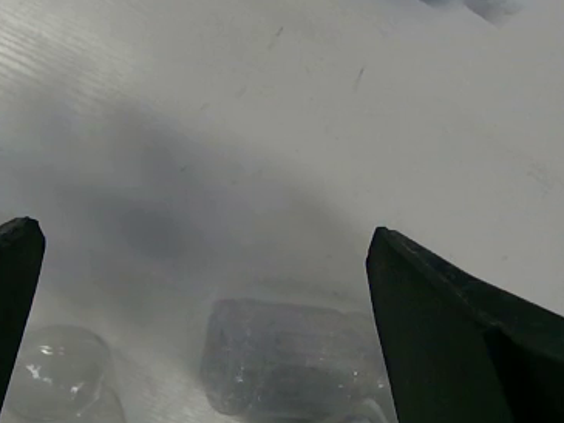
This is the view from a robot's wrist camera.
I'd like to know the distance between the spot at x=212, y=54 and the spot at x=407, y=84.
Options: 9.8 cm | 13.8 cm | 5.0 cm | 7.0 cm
13.8 cm
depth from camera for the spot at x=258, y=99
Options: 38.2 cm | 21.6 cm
38.2 cm
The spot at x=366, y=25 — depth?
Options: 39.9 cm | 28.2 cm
39.9 cm
